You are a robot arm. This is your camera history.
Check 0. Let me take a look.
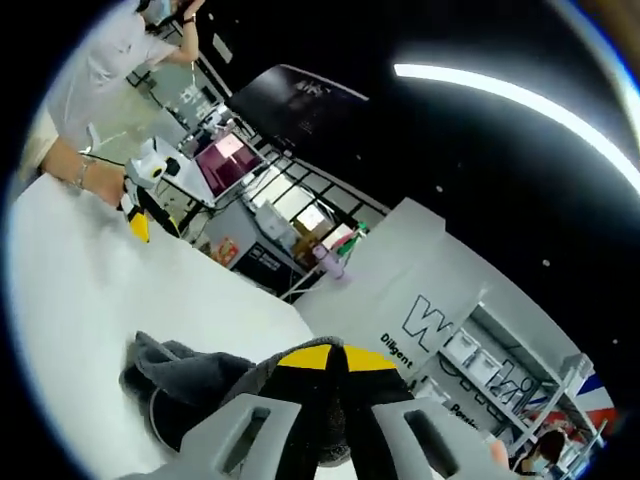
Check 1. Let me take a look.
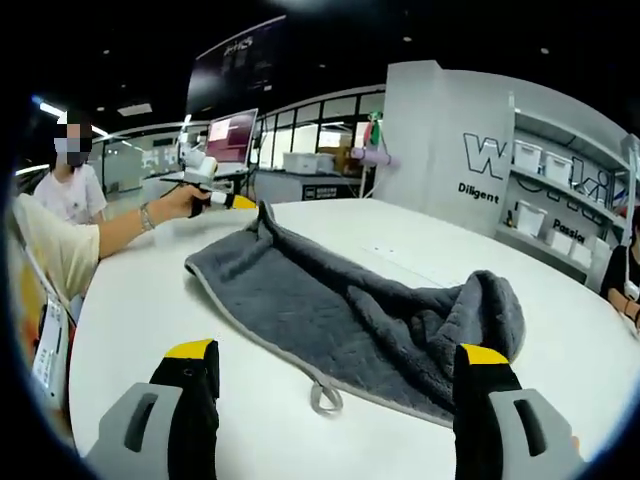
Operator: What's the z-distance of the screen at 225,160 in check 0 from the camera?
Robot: I'd estimate 0.70 m.
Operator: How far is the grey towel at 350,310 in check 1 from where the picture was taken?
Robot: Looks like 0.25 m.
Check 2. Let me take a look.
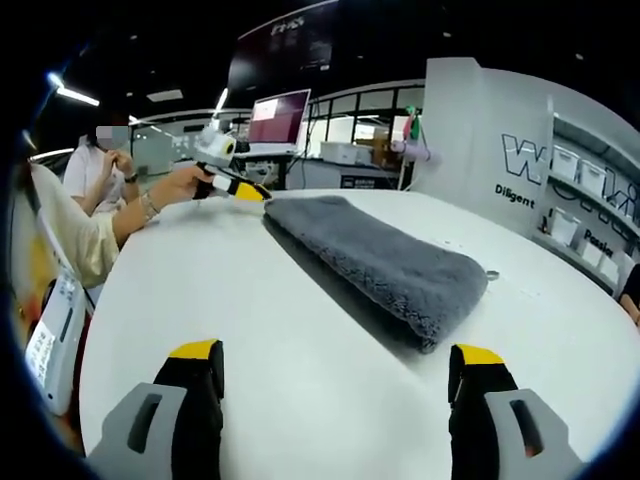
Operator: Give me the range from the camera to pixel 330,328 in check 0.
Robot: Approximately 2.54 m.
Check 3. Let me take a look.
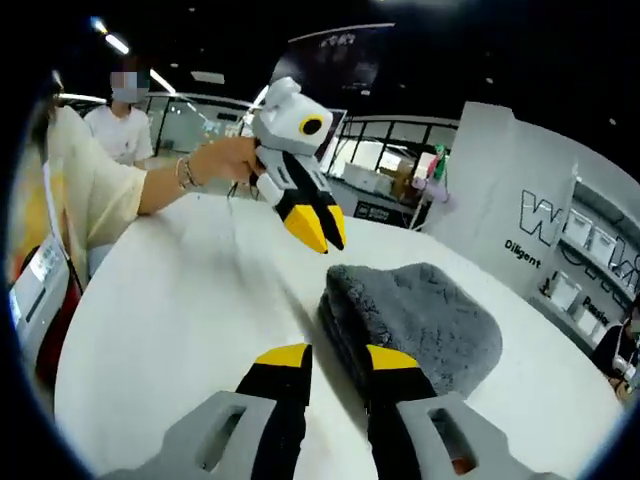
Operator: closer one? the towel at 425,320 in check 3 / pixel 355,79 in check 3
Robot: Should be the towel at 425,320 in check 3.
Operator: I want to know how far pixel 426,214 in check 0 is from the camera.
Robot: I'd say 2.78 m.
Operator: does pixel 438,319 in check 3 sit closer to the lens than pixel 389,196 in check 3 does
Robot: yes
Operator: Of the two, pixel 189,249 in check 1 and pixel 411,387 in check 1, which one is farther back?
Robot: Farther: pixel 189,249 in check 1
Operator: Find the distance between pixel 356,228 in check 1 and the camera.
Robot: Maybe 0.60 m.
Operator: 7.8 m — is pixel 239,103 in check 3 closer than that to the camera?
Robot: yes
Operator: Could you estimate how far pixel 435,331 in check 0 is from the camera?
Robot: That's 2.15 m.
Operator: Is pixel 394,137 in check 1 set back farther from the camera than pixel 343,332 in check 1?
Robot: yes
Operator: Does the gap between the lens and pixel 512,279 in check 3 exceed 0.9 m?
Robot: yes
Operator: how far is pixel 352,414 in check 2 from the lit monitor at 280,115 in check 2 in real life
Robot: About 0.89 m, straight-line.
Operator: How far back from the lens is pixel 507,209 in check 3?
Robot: 1.78 m or so.
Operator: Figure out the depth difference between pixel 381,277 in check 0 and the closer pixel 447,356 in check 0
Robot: About 1.16 m.
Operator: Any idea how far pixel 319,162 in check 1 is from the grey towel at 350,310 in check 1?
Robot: Best guess: 2.55 m.
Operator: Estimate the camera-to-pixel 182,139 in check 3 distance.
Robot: Around 4.58 m.
